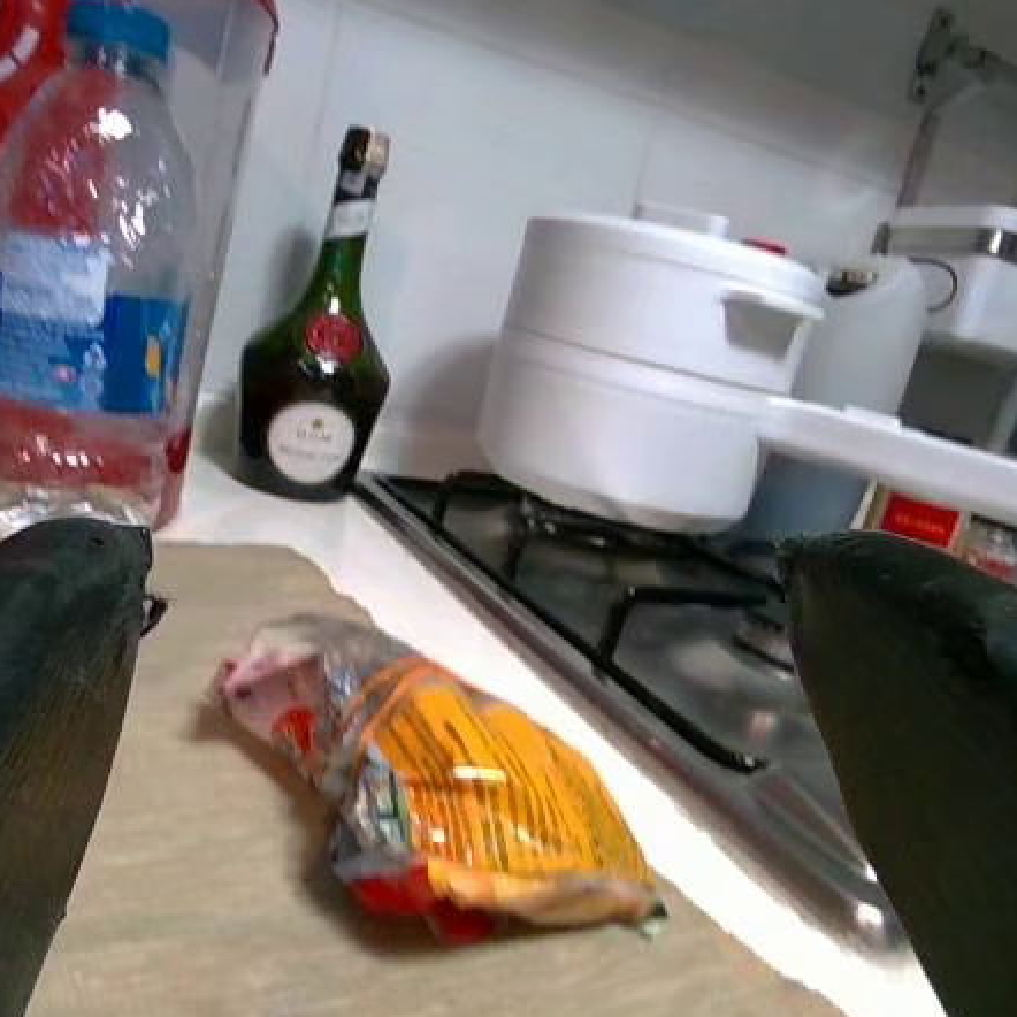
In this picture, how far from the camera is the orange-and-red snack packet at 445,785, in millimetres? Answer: 231 mm
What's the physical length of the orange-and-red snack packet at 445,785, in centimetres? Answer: 14.4 cm
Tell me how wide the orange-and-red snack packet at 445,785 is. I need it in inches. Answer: 2.5 in
